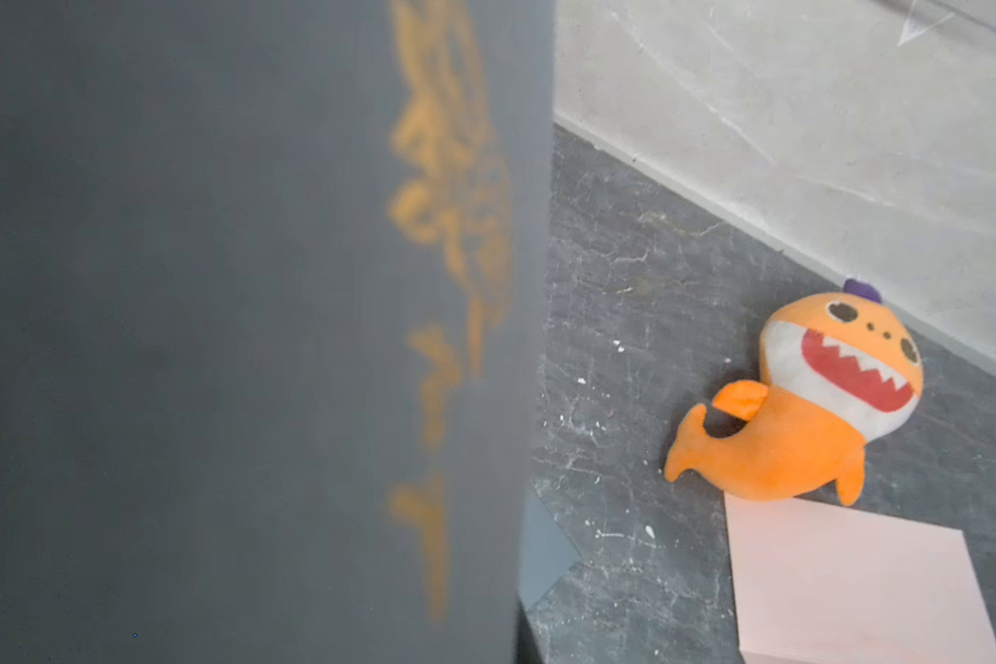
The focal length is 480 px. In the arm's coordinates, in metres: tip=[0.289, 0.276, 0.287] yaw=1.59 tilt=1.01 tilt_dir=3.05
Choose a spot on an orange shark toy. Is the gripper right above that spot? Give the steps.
Orange shark toy: at (840, 385)
Going straight down, the gripper lands at: (422, 613)
Error right in the picture ≈ 0.304 m
Error up in the picture ≈ 0.143 m
Picture right, in the arm's axes = (cos(yaw), sin(yaw)) = (cos(1.59), sin(1.59)) = (-0.019, 1.000)
Picture up, in the arm's axes = (-sin(yaw), cos(yaw)) = (-1.000, -0.019)
Move = error right × picture right + error up × picture up = 0.304 × (-0.019, 1.000) + 0.143 × (-1.000, -0.019) = (-0.149, 0.301) m
New position = tip + move = (0.289, 0.276) + (-0.149, 0.301) = (0.140, 0.577) m
Distance to move = √((-0.149)² + 0.301²) = 0.336 m
Lined up (within 0.02 m)? 0.336 ≥ 0.02, so no
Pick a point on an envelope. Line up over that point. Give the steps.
Envelope: at (864, 625)
Going straight down, the gripper lands at: (422, 613)
Error right in the picture ≈ 0.340 m
Error up in the picture ≈ -0.004 m
Picture right, in the arm's axes = (cos(yaw), sin(yaw)) = (cos(1.59), sin(1.59)) = (-0.019, 1.000)
Picture up, in the arm's axes = (-sin(yaw), cos(yaw)) = (-1.000, -0.019)
Move = error right × picture right + error up × picture up = 0.340 × (-0.019, 1.000) + (-0.004) × (-1.000, -0.019) = (-0.002, 0.340) m
New position = tip + move = (0.289, 0.276) + (-0.002, 0.340) = (0.287, 0.616) m
Distance to move = √((-0.002)² + 0.340²) = 0.340 m
Already lined up (within 0.02 m)? 0.340 ≥ 0.02, so no
